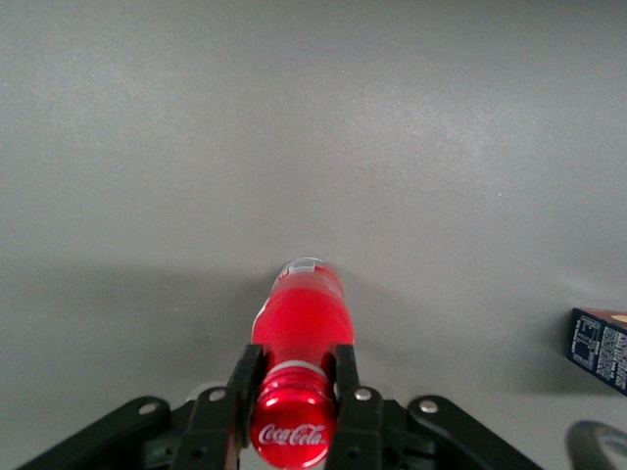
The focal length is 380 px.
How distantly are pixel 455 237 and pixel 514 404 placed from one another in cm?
14.9

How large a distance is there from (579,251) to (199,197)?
0.991 feet

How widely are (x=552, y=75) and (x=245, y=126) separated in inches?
9.35

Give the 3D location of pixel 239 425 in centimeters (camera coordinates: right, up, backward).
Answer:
(-2.4, -5.8, -11.4)

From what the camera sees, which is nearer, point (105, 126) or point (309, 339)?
point (309, 339)

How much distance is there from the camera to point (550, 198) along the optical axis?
294 mm

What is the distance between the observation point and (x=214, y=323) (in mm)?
297

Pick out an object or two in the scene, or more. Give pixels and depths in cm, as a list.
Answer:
- coke bottle [299, 323]: 16.1 cm

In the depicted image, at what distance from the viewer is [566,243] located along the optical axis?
0.976ft

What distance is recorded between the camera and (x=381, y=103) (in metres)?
0.285

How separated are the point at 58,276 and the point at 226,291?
131mm

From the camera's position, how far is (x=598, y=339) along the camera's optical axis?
27.6 centimetres

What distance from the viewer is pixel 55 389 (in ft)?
0.978

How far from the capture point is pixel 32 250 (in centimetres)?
28.9

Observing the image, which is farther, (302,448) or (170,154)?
(170,154)

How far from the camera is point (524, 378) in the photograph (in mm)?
306

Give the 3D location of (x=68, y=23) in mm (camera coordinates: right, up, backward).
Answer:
(-184, 156, -276)
